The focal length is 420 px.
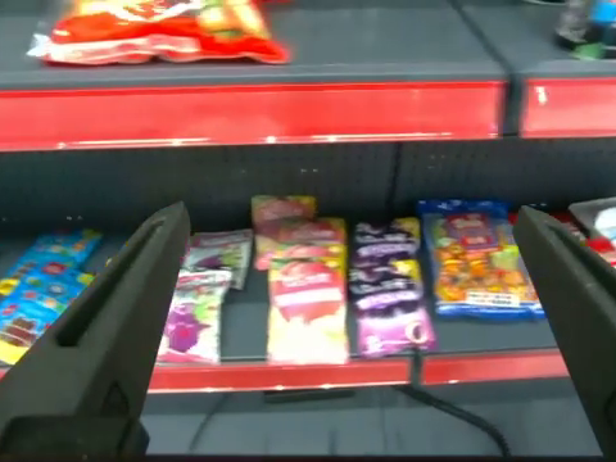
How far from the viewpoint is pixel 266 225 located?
0.761 metres

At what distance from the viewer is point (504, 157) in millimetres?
710

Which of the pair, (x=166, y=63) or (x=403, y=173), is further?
(x=403, y=173)

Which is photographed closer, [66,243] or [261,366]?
[261,366]

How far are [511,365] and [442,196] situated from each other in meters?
0.307

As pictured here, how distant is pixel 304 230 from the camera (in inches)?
29.08

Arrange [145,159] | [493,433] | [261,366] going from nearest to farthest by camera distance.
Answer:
[261,366] → [145,159] → [493,433]

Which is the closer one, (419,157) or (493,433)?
(419,157)

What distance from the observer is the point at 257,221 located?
767mm

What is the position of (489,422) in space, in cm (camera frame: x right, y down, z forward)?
(39.8, 42.1, 90.4)

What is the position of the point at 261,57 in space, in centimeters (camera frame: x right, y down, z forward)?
(-3.3, -12.3, 30.5)

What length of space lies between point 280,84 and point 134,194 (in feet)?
1.763

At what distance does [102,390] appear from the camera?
77 millimetres

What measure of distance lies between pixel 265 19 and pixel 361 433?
0.818 m

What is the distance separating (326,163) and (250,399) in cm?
56.5

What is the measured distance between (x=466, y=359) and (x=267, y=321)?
0.960ft

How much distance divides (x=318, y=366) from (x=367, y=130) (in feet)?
1.283

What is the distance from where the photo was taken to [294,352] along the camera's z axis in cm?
59.4

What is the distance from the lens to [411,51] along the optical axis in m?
0.319

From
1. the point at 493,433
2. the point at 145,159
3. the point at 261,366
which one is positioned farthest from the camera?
the point at 493,433

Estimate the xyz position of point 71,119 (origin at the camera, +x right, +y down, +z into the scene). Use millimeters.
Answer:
(-164, -77, 300)

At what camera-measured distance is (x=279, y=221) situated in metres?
0.761

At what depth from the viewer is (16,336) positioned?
59.6cm
